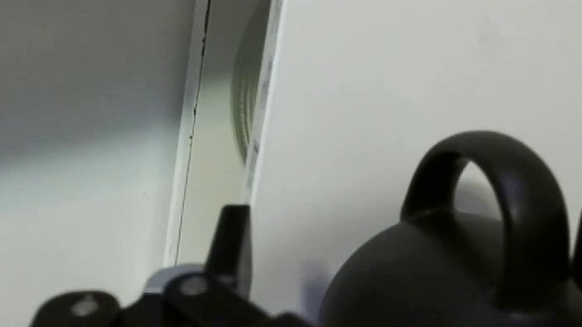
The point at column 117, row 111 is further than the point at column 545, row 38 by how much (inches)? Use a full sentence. In this image, the point at column 117, row 111 is behind the point at column 545, row 38 by roughly 10.8 in.
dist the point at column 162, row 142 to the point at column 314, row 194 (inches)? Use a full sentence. The point at column 162, row 142 and the point at column 314, row 194 are 12.7 in apart.
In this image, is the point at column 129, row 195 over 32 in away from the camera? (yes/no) no
